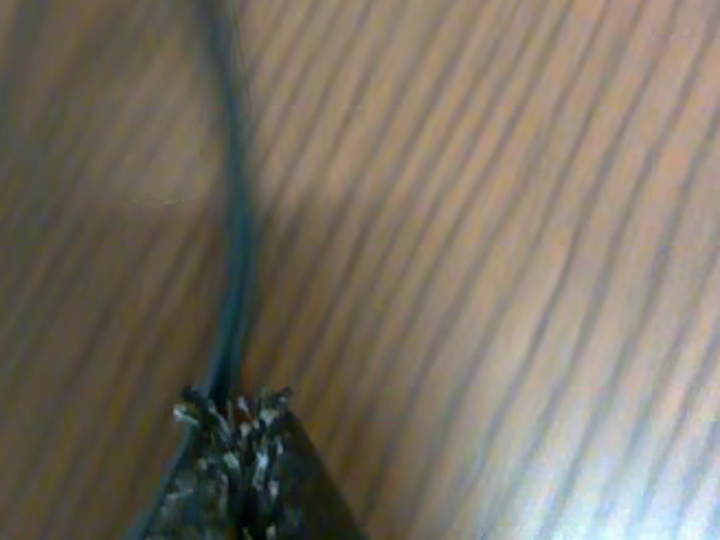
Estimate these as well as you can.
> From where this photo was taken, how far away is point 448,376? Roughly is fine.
About 11 cm.
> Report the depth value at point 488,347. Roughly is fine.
About 11 cm.
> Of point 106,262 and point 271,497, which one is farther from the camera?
Point 106,262.
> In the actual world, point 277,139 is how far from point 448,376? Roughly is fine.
About 4 cm.
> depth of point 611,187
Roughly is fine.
About 11 cm.
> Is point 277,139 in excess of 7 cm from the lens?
Yes.
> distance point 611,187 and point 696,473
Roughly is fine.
About 4 cm.
